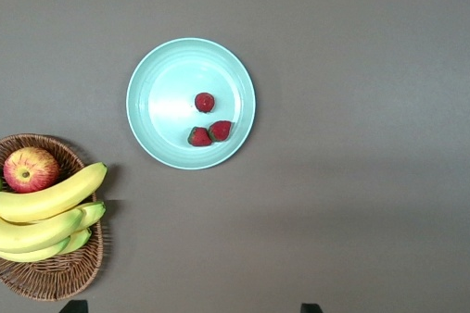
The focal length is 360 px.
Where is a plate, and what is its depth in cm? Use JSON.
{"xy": [162, 100], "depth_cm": 56.7}
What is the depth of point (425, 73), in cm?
55.5
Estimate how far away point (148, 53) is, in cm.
56.1
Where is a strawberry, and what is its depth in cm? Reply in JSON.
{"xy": [205, 102], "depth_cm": 54.4}
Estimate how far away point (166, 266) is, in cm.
61.7
